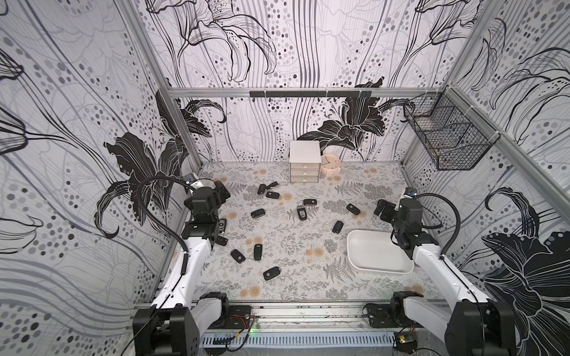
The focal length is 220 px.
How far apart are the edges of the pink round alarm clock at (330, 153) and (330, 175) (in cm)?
13.9
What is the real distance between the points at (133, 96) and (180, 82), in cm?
21.6
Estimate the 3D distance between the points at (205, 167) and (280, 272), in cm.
72.8
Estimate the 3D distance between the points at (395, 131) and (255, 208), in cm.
81.8
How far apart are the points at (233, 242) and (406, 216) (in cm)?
68.1
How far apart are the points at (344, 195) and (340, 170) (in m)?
0.161
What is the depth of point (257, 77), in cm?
90.4
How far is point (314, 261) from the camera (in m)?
0.880
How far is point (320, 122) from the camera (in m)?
1.085
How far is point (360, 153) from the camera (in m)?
1.232
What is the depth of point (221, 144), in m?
1.176
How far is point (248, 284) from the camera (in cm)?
82.7
